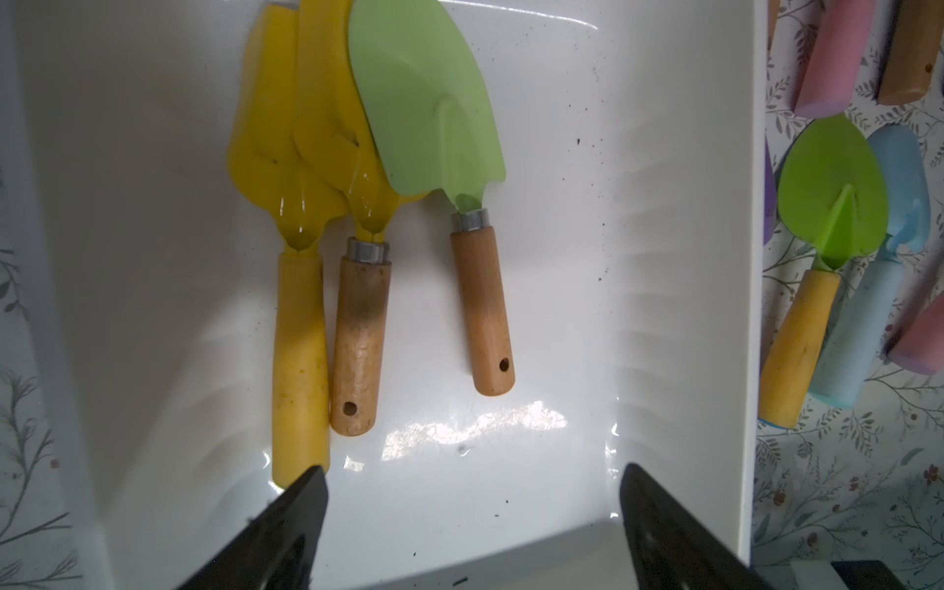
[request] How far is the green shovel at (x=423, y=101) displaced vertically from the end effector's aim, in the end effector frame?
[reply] Up 9.3 cm
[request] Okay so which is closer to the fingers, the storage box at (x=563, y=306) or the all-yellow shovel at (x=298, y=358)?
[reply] The all-yellow shovel
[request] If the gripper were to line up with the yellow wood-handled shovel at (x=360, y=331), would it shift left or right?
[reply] Left
